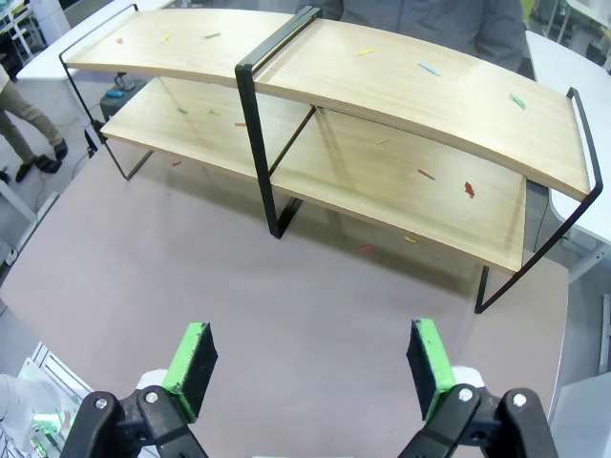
Estimate the distance between the camera and the shelves at 401,86.
a) 70.1 cm
b) 34.9 cm
b
The shelves at 401,86 to the point at 230,36, how far?
a) 15.9 cm
b) 25.6 cm
b
Which lies at a shorter distance from the camera: the point at 304,372 or the point at 370,117?
a) the point at 370,117
b) the point at 304,372
a
how far past the point at 309,69 is the point at 121,330, depth-wise
a) 7.7 cm
b) 19.6 cm
c) 12.3 cm
d) 31.2 cm
b
How far away from the viewer does the point at 297,393 sit?
a) 93.5 cm
b) 50.6 cm
b
Work out which of the point at 397,371 and the point at 230,36 is closer to the camera.
a) the point at 397,371
b) the point at 230,36
b
